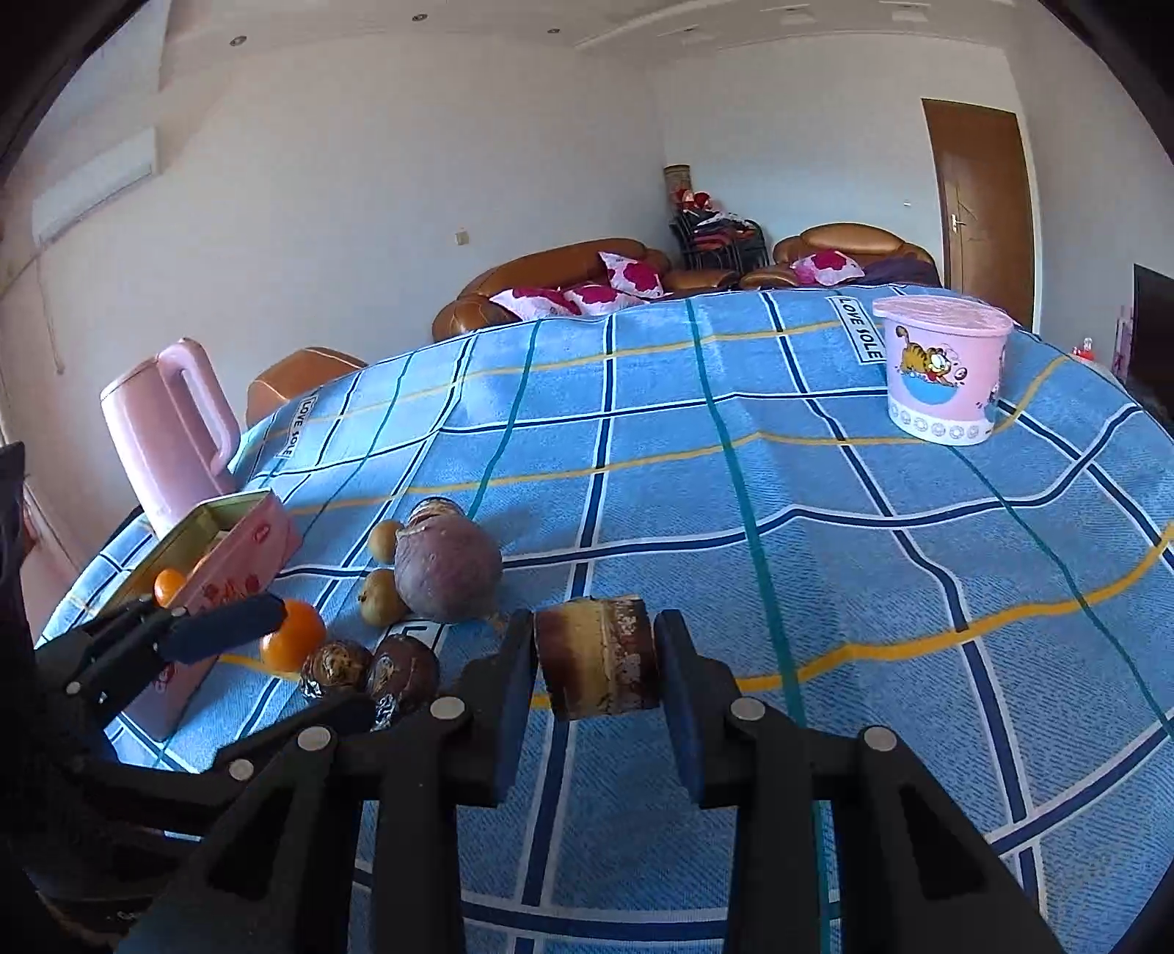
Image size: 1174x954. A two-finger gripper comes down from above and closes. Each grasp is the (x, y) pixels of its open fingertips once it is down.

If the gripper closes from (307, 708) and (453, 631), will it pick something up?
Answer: No

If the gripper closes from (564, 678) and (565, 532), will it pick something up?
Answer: No

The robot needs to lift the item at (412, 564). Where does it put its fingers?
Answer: [[388, 624], [525, 550]]

